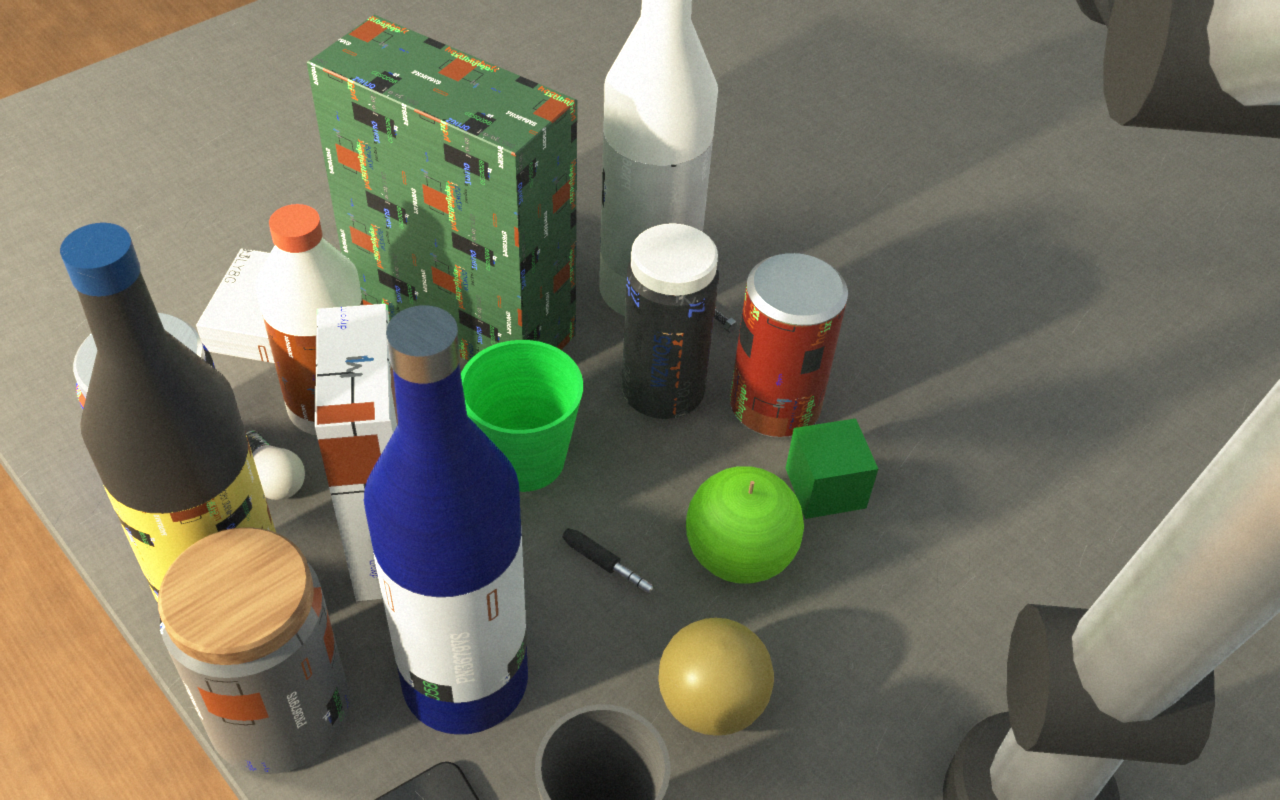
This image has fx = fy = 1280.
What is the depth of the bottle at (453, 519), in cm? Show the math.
True size: about 7.2 cm
Endpoints: (368, 523), (520, 516)
Size in pixels = sqrt((520 - 368)^2 + (523 - 516)^2) = 152 px
Distance from the camera = focal length * true size / size in pixels = 1280 * 7.2 / 152 = 60.6 cm
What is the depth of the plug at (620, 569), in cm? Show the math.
True size: about 7.0 cm
Endpoints: (564, 531), (652, 590)
Size in pixels = sqrt((652 - 564)^2 + (590 - 531)^2) = 106 px
Distance from the camera = focal length * true size / size in pixels = 1280 * 7.0 / 106 = 84.5 cm
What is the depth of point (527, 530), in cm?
84.0
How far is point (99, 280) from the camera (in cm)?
56.2
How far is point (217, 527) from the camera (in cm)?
68.0
